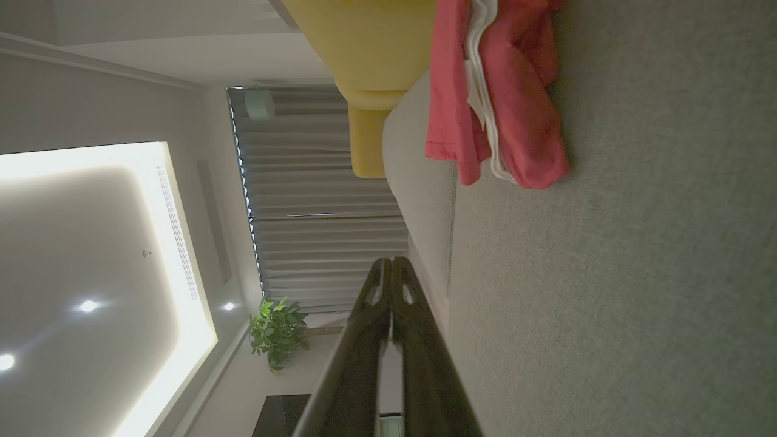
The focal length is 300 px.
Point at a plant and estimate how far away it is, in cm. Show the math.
Position in the image: (279, 325)
Endpoints: (260, 308), (292, 350)
Size in pixels = √((292 - 260)² + (350 - 308)²) = 53 px
Real size ≈ 63.4 cm
Distance from the camera = focal length × real size / size in pixels = 300 × 63.4 / 53 = 358.9 cm
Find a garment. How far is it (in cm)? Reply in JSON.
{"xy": [519, 58], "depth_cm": 15.3}
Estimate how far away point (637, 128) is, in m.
0.127
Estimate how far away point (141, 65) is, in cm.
207.5
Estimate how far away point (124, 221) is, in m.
2.226
